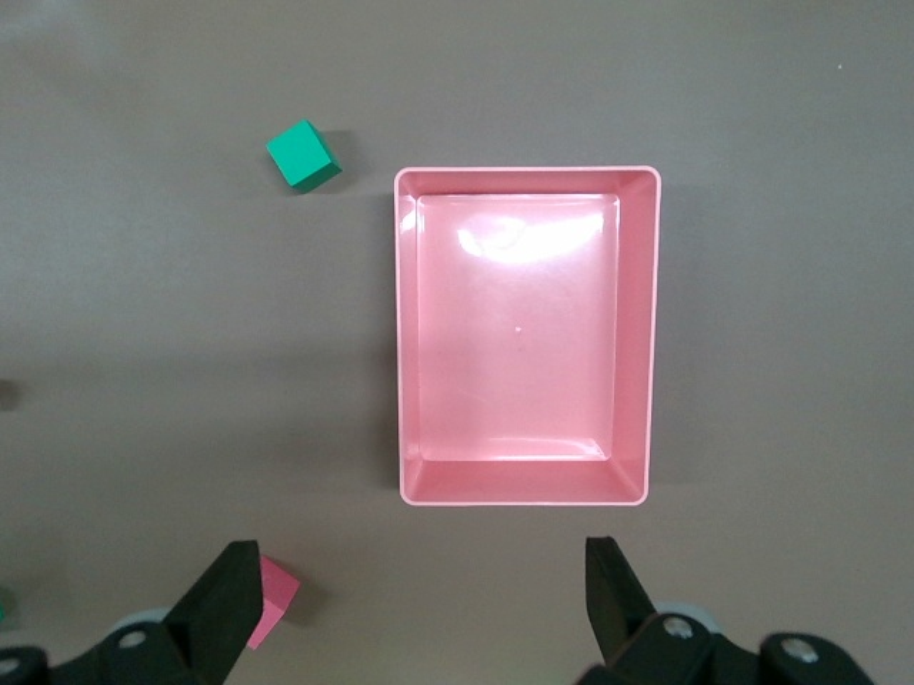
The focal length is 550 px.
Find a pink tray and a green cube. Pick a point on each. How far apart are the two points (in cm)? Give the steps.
Pink tray: pixel (526, 183), depth ≈ 54.3 cm
Green cube: pixel (303, 153), depth ≈ 54.8 cm
Gap across the image ≈ 22.3 cm
Depth gap = 54.8 − 54.3 = 0.5 cm
Total distance = √(gap across the image² + depth gap²) = √(22.3² + 0.5²) = 22.3 cm
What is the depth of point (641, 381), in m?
0.543
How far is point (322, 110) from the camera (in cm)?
58.7
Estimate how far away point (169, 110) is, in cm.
59.0
